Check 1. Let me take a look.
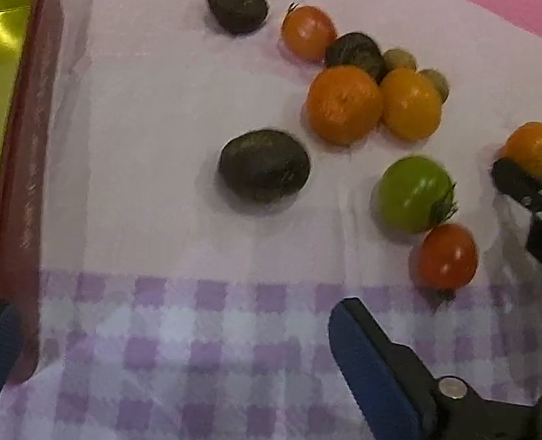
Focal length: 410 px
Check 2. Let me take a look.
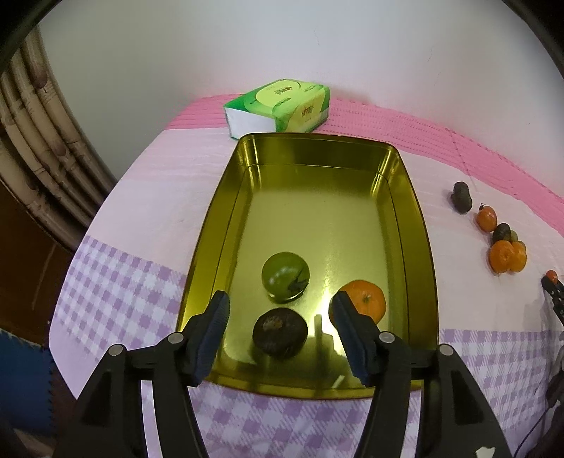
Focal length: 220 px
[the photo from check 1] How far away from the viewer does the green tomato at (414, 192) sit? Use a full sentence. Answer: The green tomato at (414, 192) sits 17.9 centimeters from the camera.
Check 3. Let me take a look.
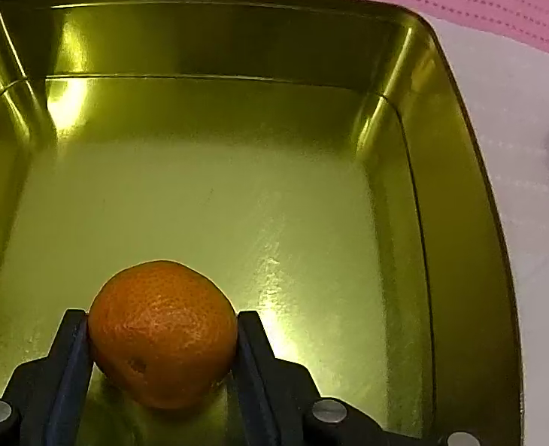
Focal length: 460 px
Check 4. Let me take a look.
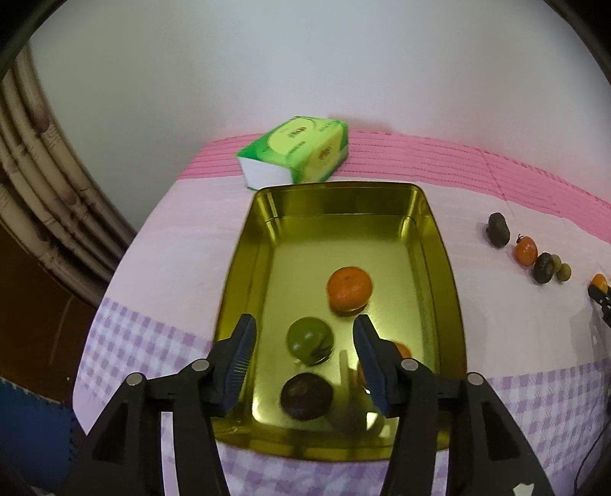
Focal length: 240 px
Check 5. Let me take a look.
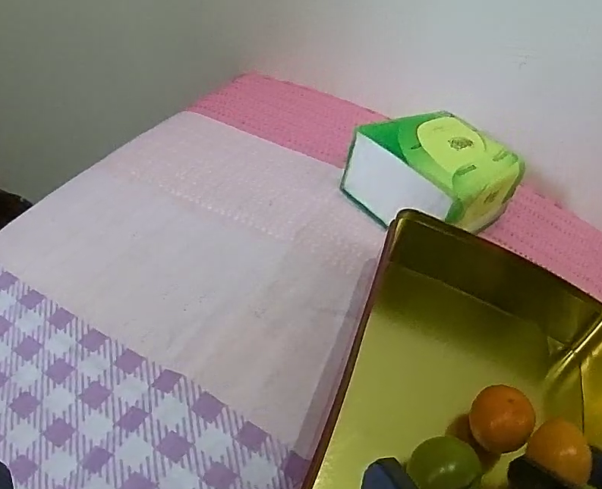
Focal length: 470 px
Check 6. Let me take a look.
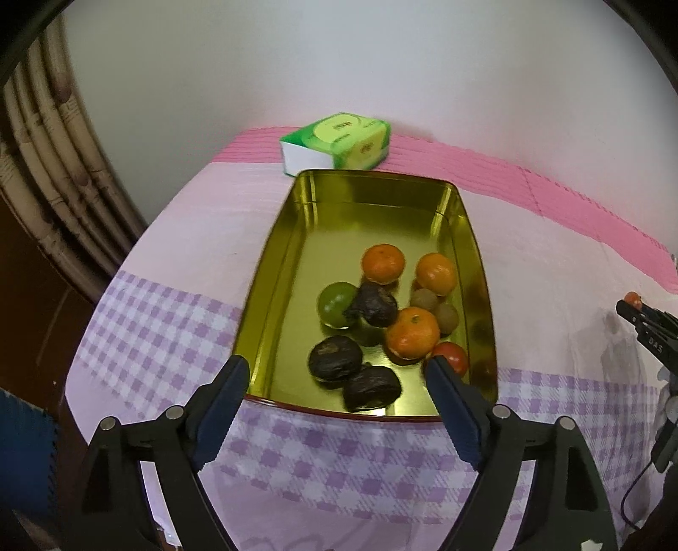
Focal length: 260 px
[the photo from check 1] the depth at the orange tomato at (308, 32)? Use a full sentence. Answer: The estimated depth of the orange tomato at (308, 32) from the camera is 21.7 centimeters.
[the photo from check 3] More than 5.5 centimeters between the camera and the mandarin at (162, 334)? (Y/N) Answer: Y.
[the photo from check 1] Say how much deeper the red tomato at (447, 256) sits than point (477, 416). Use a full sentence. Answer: The camera's distance to the red tomato at (447, 256) is greater than its distance to point (477, 416) by 10.5 centimeters.
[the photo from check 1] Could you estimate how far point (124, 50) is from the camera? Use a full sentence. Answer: The distance between the camera and point (124, 50) comes out to 21.6 centimeters.
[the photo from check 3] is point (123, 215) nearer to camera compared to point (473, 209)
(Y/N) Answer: N.
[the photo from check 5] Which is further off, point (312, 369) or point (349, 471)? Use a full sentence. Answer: Checking point (312, 369) against point (349, 471), the farther from the camera turns out to be point (312, 369).
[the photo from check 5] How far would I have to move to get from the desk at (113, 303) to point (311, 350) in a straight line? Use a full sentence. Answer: The desk at (113, 303) and point (311, 350) sit about 11.6 centimeters from each other.
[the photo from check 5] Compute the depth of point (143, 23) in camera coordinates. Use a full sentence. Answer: In camera coordinates, point (143, 23) has a depth of 57.0 centimeters.
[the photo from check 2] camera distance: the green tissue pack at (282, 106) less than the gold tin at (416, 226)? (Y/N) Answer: N.
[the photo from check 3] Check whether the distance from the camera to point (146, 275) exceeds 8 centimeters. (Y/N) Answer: Y.
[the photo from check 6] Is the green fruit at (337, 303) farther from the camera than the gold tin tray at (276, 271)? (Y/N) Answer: N.
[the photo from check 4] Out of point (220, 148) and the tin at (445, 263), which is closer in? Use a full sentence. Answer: Out of point (220, 148) and the tin at (445, 263), closest to the camera is the tin at (445, 263).
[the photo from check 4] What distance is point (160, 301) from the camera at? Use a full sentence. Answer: The depth of point (160, 301) is 23.7 centimeters.
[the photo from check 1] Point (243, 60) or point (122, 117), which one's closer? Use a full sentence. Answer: Weighing point (122, 117) against point (243, 60) for camera distance, the nearer is point (122, 117).
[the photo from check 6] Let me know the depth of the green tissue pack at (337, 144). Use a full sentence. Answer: The estimated depth of the green tissue pack at (337, 144) from the camera is 27.7 centimeters.
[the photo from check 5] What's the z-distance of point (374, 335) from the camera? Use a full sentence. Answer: The distance between the camera and point (374, 335) comes out to 27.2 centimeters.
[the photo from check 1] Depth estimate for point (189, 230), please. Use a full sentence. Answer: From the lens, point (189, 230) is about 18.1 centimeters away.
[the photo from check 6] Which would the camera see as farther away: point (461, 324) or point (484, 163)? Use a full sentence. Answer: Ranking point (461, 324) and point (484, 163) by depth, the farther comes out as point (484, 163).
